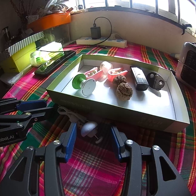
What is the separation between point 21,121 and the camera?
0.261 feet

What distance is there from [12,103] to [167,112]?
0.281 metres

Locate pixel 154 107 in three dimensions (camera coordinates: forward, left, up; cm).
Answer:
(14.9, -10.6, -1.7)

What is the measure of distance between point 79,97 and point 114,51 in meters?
0.275

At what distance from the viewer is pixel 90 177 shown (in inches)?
3.34

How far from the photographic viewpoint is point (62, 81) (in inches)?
7.15

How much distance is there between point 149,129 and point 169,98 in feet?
0.323

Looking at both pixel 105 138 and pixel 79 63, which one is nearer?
pixel 105 138

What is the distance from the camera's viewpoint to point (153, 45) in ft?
1.292

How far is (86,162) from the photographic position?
3.91 inches

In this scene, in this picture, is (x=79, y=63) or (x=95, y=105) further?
(x=79, y=63)

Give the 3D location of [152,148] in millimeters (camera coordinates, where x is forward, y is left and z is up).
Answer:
(64, -51, -45)

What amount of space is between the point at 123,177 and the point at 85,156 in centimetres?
6.0

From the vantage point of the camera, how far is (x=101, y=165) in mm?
96

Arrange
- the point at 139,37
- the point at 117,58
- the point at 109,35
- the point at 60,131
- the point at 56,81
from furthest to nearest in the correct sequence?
the point at 109,35 → the point at 139,37 → the point at 117,58 → the point at 56,81 → the point at 60,131

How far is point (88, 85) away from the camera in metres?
0.156

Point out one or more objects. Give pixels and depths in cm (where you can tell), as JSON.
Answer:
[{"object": "bundled white cable", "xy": [71, 114]}, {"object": "power strip", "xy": [114, 43], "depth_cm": 36.1}, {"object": "black oval fob", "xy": [156, 81], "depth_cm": 17.4}, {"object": "black remote", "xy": [138, 77], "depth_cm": 17.2}, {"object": "box", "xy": [123, 116], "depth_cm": 12.2}, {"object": "small heater", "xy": [193, 69]}]

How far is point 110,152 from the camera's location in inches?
4.22
